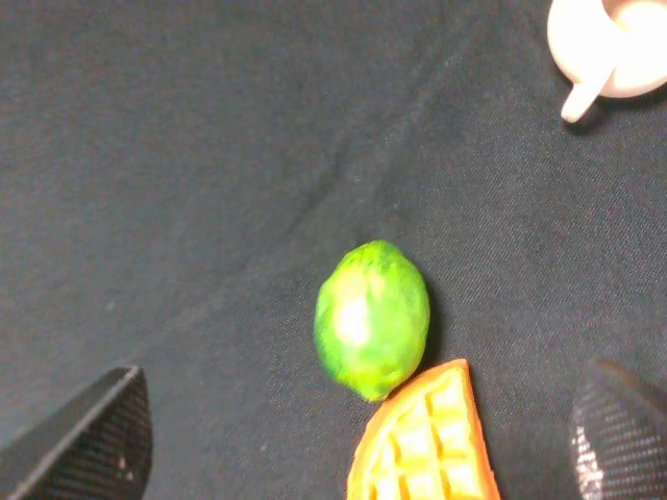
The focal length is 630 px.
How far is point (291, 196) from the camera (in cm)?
41.1
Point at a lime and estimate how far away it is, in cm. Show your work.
Position in the image: (372, 320)
Opposite edges: (331, 375), (415, 267)
Size in pixels = √((415 - 331)² + (375 - 267)²) = 137 px
Actual size ≈ 7.8 cm
Depth = focal length · actual size / size in pixels = 630 · 7.8 / 137 = 35.9 cm
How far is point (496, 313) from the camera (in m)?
0.39
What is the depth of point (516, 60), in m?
0.43
